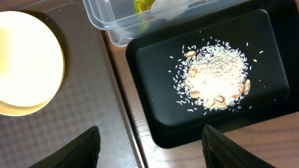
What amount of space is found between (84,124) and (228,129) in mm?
259

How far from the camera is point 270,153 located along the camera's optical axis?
0.924ft

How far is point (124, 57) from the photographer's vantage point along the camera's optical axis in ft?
0.92

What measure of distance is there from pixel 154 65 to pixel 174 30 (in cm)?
7.0

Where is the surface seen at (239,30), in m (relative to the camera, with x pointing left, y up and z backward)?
(-0.163, 0.094, -0.269)

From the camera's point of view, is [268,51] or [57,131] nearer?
[268,51]

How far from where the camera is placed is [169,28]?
0.841 ft

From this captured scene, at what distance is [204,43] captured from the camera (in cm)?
27.2

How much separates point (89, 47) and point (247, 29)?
0.951 ft

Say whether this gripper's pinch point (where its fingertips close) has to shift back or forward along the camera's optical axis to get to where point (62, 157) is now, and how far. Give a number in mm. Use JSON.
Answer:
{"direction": "back", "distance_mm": 35}

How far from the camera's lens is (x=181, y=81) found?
0.28 m

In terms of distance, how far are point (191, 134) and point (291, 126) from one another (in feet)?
0.61

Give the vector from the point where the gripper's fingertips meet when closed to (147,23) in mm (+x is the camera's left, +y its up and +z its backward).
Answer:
(0, 128, -141)

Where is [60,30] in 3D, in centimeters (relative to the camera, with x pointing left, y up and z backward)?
(16.3, 9.9, -28.2)

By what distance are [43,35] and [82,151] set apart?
0.29 metres

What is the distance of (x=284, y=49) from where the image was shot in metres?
0.26

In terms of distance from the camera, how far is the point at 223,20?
26.7 centimetres

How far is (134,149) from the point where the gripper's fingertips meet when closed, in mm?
215

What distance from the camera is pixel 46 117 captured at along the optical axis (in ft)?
0.96

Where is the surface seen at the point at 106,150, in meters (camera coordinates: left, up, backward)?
(0.080, -0.130, -0.291)

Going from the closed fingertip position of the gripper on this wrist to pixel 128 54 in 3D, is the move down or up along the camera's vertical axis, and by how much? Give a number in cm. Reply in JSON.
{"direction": "up", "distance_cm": 8.3}

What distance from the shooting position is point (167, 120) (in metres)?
0.28

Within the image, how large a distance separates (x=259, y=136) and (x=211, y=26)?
22.3 cm
